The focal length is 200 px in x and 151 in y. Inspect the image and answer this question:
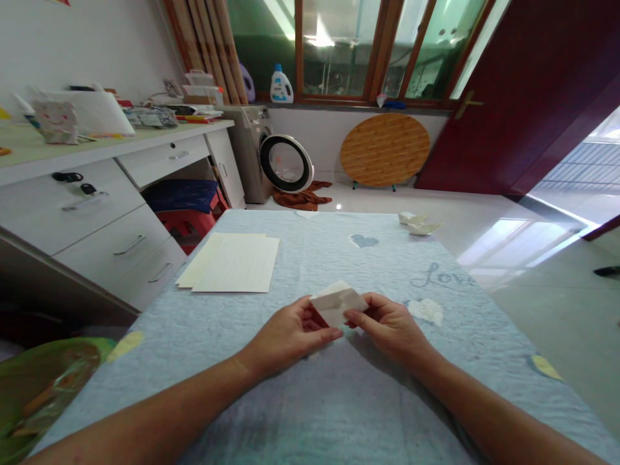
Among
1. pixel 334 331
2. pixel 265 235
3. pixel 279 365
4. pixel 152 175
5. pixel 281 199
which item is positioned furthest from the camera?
pixel 281 199

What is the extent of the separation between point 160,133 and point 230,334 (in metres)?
0.85

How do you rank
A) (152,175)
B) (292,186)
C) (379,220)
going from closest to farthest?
(379,220) < (152,175) < (292,186)

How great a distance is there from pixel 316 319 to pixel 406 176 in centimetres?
219.9

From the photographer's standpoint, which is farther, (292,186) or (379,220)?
(292,186)

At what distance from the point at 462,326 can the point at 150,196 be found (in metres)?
1.12

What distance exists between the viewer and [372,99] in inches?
65.31

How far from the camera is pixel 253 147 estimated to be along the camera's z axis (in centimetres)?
135.6

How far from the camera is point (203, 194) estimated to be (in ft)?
2.83

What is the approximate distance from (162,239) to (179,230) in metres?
0.64

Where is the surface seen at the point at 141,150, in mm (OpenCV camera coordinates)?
(-510, -333, 618)

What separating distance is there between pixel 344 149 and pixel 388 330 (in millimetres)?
1987

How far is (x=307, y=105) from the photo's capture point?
1633 mm

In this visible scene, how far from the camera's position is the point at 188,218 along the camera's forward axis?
2.997 ft

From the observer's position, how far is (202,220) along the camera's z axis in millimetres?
884

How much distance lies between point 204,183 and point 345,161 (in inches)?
54.80

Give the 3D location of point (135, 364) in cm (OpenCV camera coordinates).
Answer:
(-22.9, 23.1, 27.6)

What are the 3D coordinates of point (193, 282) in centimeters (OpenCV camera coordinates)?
(-21.4, 12.3, 38.2)

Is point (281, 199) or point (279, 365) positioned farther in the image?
point (281, 199)

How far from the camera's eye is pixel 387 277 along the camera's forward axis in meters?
0.41

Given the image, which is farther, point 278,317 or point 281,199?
point 281,199

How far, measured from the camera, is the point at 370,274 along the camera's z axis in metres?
0.41

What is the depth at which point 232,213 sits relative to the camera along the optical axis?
2.050ft
